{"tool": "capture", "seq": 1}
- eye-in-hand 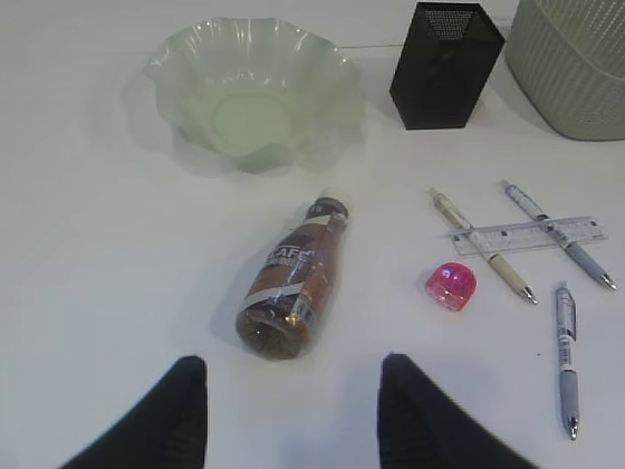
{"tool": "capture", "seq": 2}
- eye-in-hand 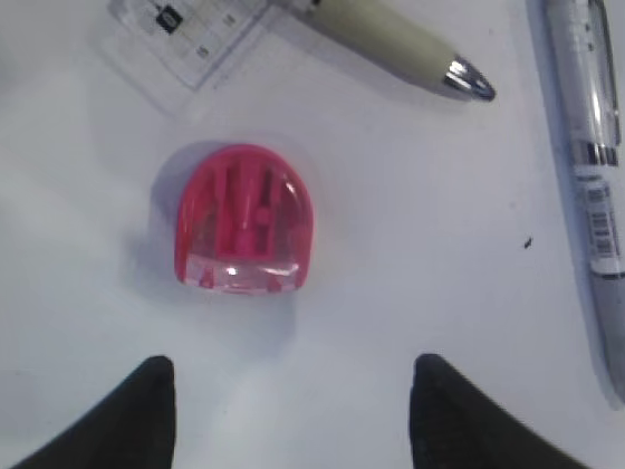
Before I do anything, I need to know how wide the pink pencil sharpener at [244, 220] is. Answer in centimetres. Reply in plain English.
Close to 3.5 cm.
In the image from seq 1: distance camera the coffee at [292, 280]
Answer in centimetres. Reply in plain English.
Around 40.1 cm.
